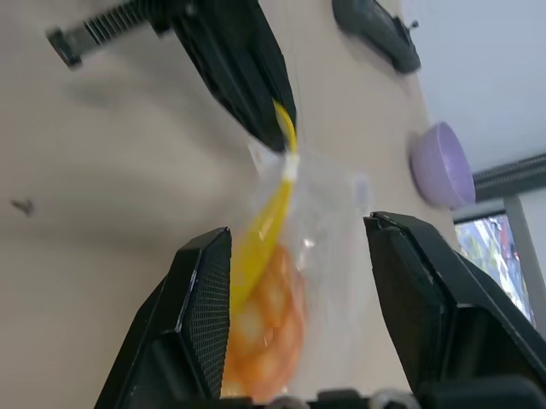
**Question:** Give me the range from the camera to the spot at (x=310, y=231). Give it in cm. Reply in plain English.
**Answer:** Close to 25.1 cm.

**Question:** Give me the range from the camera to the spot at (x=420, y=119). Give it in cm. Reply in plain English.
**Answer:** Close to 53.1 cm.

**Question:** Give me the range from the camera to the spot at (x=391, y=70). Give it in cm. Reply in plain English.
**Answer:** Close to 50.8 cm.

**Question:** Give me the range from the camera to the spot at (x=402, y=25). Give it in cm. Reply in plain English.
**Answer:** Close to 49.2 cm.

